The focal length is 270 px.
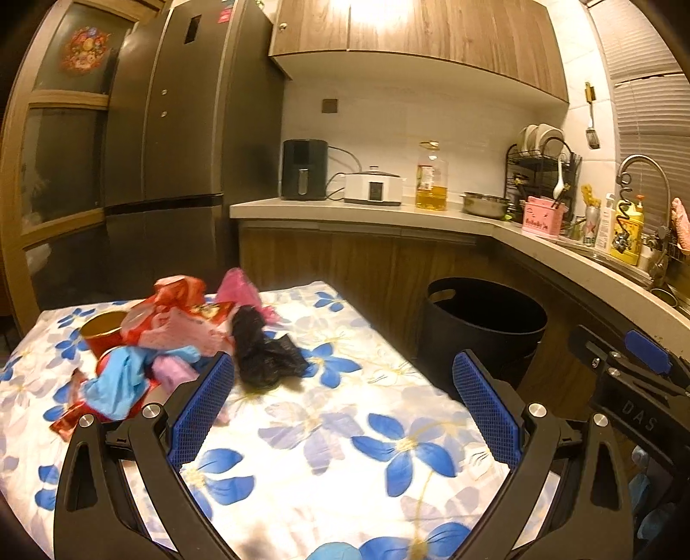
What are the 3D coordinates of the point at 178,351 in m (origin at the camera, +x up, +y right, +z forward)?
(-0.064, -0.151, 0.205)

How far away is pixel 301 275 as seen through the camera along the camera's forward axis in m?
1.005

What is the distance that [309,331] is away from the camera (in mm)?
440

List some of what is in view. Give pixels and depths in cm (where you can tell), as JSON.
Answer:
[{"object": "flower-print table cover", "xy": [328, 414], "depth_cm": 26.0}, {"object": "black bin", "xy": [483, 328]}]

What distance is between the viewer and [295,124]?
1.297 meters

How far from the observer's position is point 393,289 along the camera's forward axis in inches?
38.85

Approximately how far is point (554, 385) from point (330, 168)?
1378mm

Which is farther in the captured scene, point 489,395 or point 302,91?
point 302,91

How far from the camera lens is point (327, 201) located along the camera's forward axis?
3.689 ft

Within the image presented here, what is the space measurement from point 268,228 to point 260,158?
0.437m

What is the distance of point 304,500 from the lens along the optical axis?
0.538 feet

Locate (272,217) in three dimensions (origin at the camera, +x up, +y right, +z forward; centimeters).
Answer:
(23.2, -25.5, 92.1)

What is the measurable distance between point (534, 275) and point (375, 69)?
120.3 centimetres

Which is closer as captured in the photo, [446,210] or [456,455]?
[456,455]

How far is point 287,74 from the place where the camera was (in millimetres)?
1121

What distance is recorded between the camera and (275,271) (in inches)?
39.79

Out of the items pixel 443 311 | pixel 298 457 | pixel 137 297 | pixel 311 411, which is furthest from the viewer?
pixel 137 297

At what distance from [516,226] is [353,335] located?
0.913 metres
